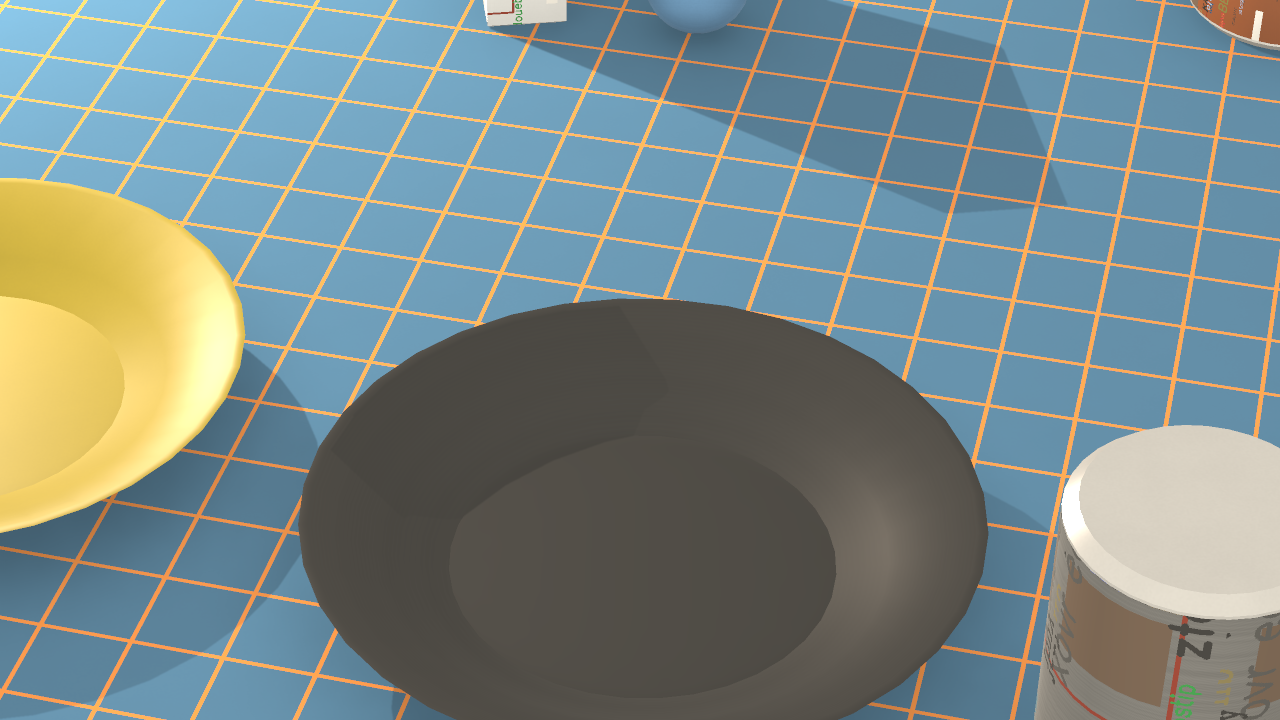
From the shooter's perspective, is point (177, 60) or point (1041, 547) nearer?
point (1041, 547)

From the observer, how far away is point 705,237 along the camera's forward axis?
1083 mm

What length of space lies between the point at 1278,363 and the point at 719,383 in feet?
0.62

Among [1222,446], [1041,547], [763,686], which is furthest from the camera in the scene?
[1041,547]

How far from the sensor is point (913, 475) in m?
0.96

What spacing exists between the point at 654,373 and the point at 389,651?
0.16 m

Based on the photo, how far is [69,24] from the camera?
3.884ft

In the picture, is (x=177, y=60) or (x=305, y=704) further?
(x=177, y=60)

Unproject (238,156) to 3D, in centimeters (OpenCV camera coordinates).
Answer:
(-14.3, -7.3, 111.8)

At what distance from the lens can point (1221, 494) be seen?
0.81 metres

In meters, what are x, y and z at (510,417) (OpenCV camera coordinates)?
(-0.041, 0.018, 0.991)

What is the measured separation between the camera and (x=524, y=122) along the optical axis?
113.6cm

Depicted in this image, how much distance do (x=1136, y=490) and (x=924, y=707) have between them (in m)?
0.12

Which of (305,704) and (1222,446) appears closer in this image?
(1222,446)

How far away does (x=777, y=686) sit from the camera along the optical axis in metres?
0.90

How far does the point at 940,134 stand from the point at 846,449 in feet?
0.64

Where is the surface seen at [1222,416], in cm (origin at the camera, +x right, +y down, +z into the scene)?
(18.8, 1.8, 101.1)

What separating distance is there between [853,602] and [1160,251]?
8.60 inches

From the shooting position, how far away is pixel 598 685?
90.7 centimetres

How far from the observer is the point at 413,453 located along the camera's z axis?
38.23 inches

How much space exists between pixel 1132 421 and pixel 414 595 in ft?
0.80

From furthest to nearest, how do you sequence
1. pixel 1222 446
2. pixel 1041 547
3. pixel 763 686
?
1. pixel 1041 547
2. pixel 763 686
3. pixel 1222 446

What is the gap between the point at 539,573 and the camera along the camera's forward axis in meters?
0.94
